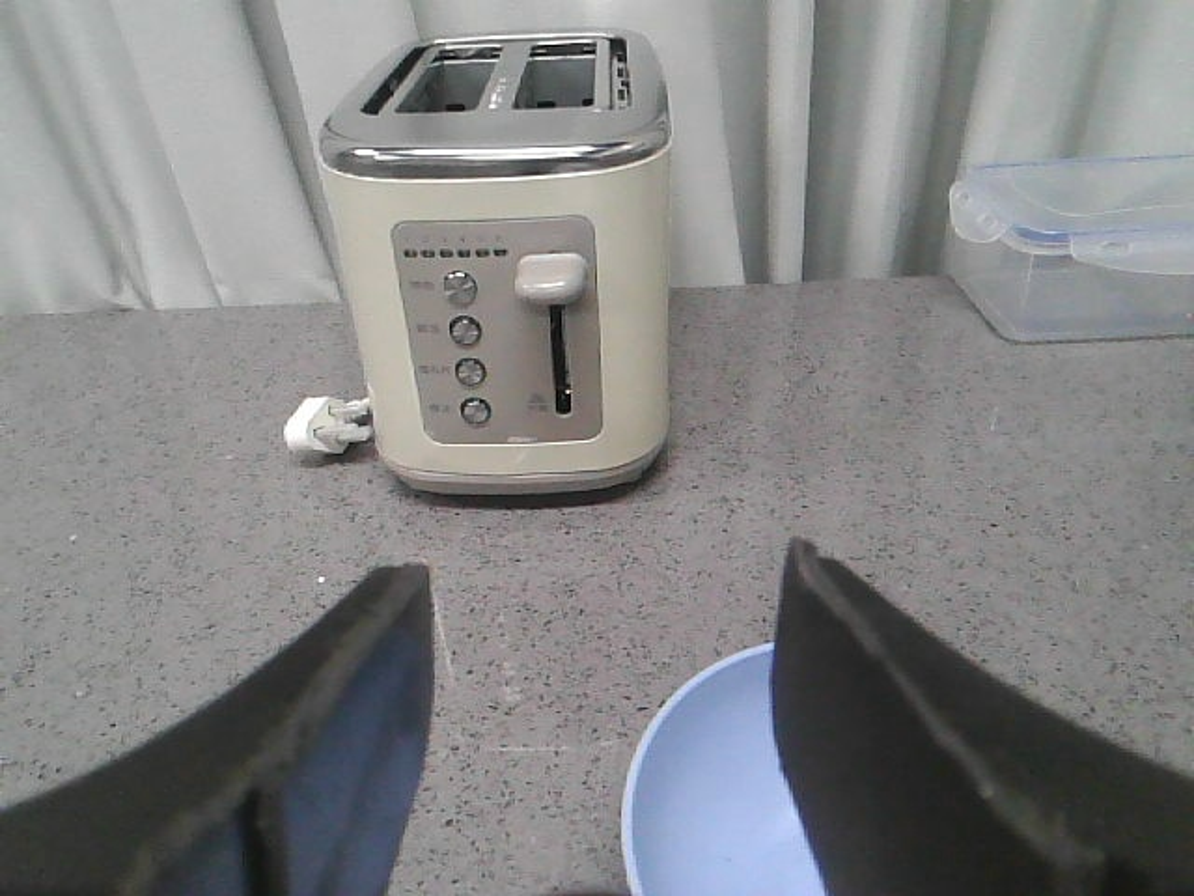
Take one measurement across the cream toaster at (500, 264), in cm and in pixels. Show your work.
Real size: about 14.0 cm
Edges: (343, 273), (667, 255)
Size in the image = sqrt((667 - 343)^2 + (273 - 255)^2) = 324 px
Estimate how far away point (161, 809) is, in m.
0.065
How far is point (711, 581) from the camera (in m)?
0.409
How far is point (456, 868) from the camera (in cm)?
30.3
